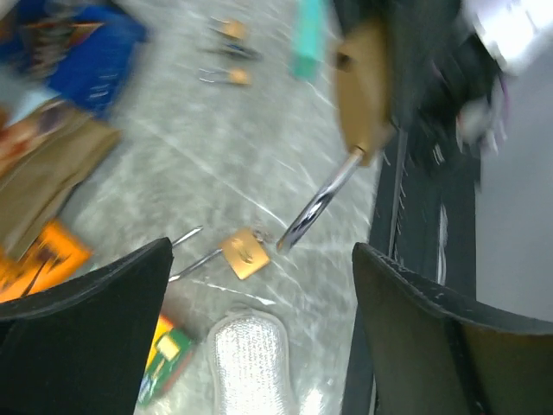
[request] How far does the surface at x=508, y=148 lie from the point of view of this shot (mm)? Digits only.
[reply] 548
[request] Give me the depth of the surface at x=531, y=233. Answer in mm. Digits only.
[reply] 493
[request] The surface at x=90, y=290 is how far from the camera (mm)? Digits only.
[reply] 90
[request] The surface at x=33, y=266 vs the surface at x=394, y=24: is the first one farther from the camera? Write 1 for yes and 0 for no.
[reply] 1
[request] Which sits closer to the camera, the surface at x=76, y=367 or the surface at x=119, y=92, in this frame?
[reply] surface at x=76, y=367
